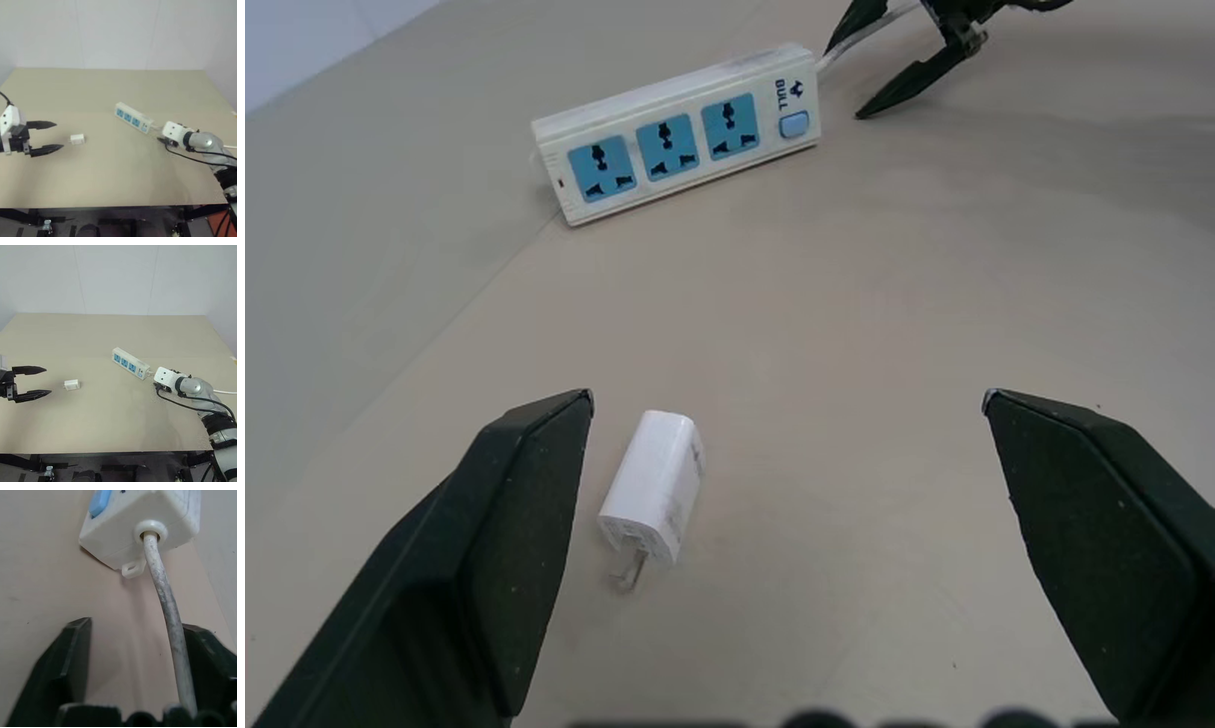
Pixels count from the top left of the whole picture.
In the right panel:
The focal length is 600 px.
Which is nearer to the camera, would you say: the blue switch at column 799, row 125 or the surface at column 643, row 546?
surface at column 643, row 546
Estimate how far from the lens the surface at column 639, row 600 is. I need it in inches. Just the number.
8.4
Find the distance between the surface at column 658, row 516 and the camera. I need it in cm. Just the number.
20.1
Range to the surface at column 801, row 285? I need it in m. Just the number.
0.303
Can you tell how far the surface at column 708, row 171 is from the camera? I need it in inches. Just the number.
14.3
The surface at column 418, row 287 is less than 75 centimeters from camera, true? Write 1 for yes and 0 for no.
1
